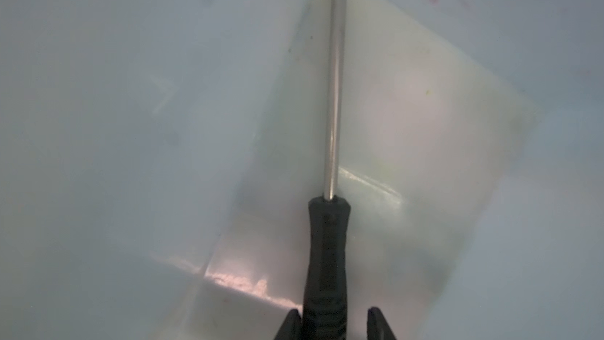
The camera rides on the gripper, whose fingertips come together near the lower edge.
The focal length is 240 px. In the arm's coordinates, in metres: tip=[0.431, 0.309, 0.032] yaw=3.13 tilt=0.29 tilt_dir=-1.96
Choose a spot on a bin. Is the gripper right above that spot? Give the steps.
Bin: at (79, 122)
Going straight down, the gripper lands at: (323, 322)
Gap right in the image ~ -0.082 m
Gap up in the image ~ 0.072 m
Image right, in the arm's axes = (cos(yaw), sin(yaw)) = (cos(3.13), sin(3.13)) = (-1.000, 0.012)
Image up, in the arm's axes = (-sin(yaw), cos(yaw)) = (-0.012, -1.000)
Move = gap right * image right + gap up * image up = -0.082 * (-1.000, 0.012) + 0.072 * (-0.012, -1.000) = (0.081, -0.073) m
New position = tip + move = (0.431, 0.309) + (0.081, -0.073) = (0.512, 0.236) m
Distance to move = sqrt(0.081**2 + (-0.073)**2) = 0.109 m
Lined up (within 0.02 m)? 0.109 >= 0.02, so no
